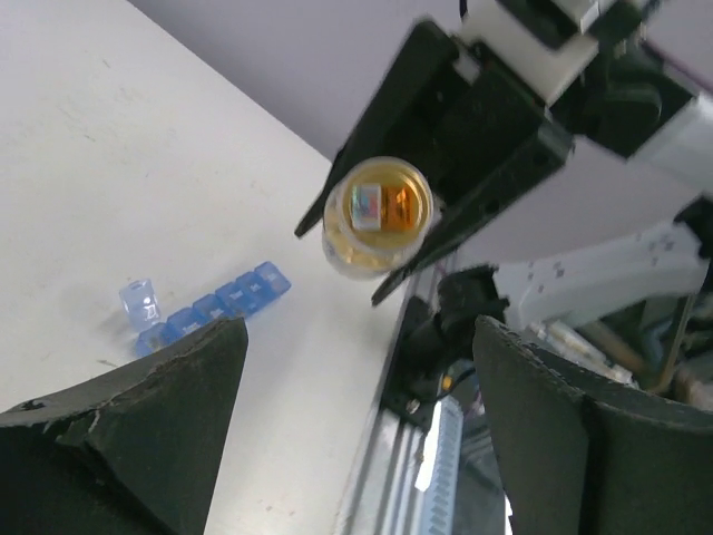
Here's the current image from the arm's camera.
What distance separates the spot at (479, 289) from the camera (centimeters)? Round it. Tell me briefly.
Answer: The distance from the camera to the spot at (479, 289) is 47cm.
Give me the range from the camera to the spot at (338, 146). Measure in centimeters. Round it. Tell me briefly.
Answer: The estimated depth of the spot at (338, 146) from the camera is 76cm.
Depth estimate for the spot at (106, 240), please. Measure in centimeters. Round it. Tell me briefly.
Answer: Relative to the camera, the spot at (106, 240) sits at a depth of 41cm.
